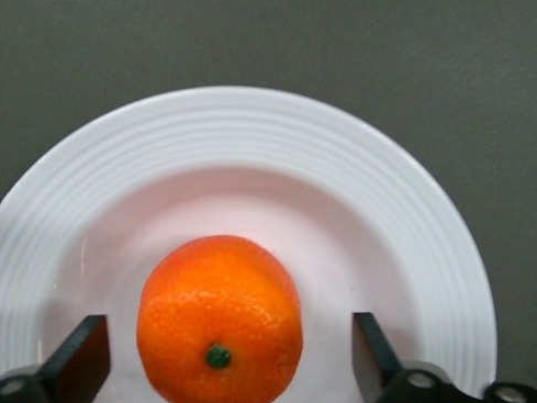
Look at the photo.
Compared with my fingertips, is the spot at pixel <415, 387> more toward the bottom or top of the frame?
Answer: Bottom.
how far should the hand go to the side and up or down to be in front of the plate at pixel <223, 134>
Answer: Left: 4 millimetres, up: 80 millimetres.
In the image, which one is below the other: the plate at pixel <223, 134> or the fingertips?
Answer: The fingertips.
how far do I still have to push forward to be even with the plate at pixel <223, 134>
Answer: 16 millimetres.
